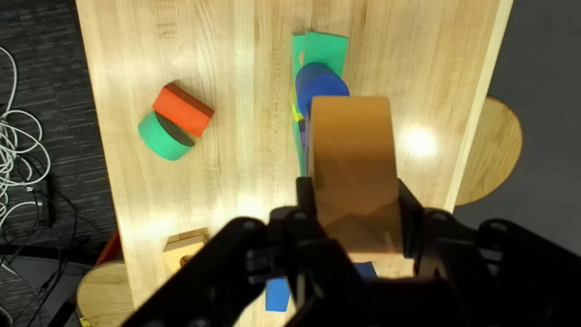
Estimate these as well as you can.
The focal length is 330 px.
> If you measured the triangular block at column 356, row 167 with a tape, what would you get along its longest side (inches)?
3.2 in
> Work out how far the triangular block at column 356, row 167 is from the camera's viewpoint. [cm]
15.5 cm
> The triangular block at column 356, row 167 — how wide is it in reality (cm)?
4.0 cm
